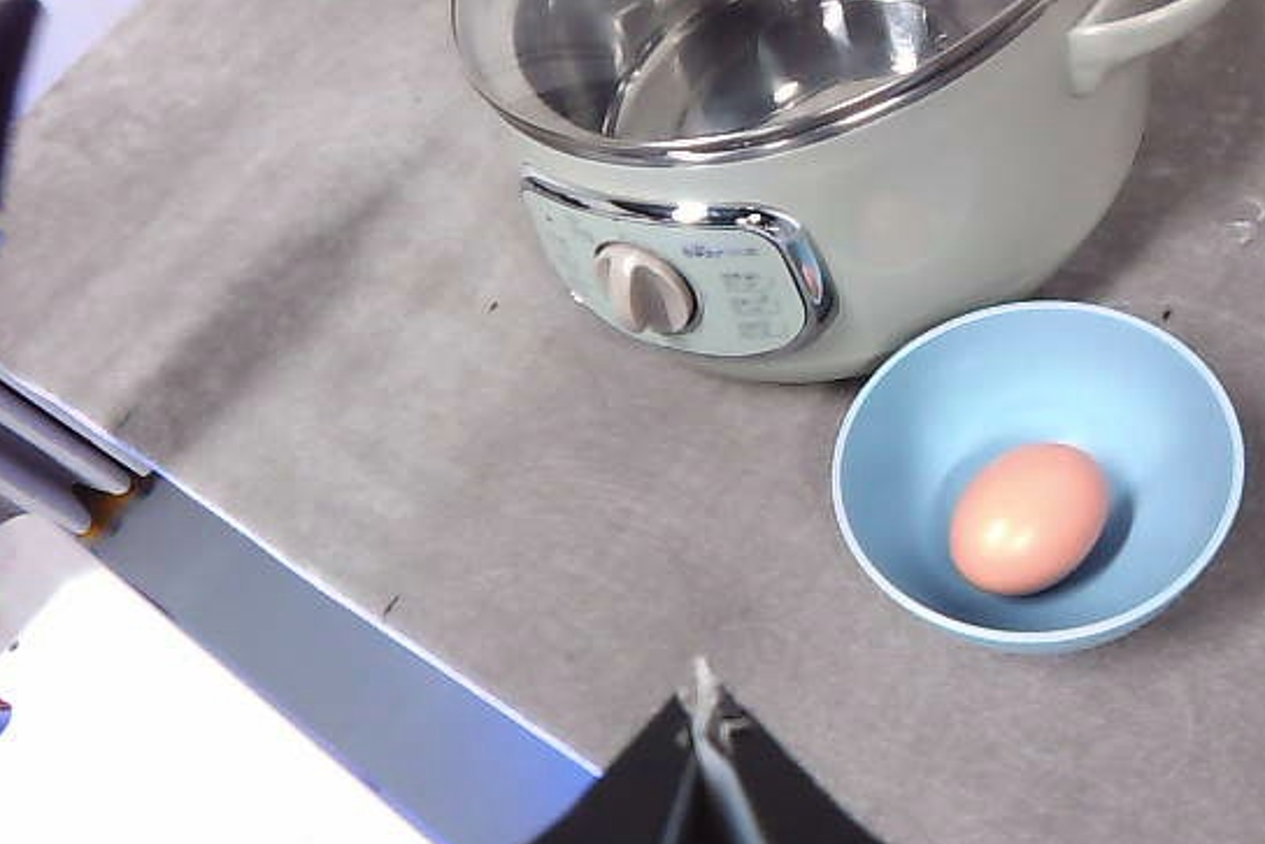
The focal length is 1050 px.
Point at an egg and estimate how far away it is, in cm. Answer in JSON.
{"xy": [1031, 519], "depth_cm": 33.2}
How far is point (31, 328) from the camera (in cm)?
61.4
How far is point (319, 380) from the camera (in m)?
0.519
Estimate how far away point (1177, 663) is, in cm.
33.5
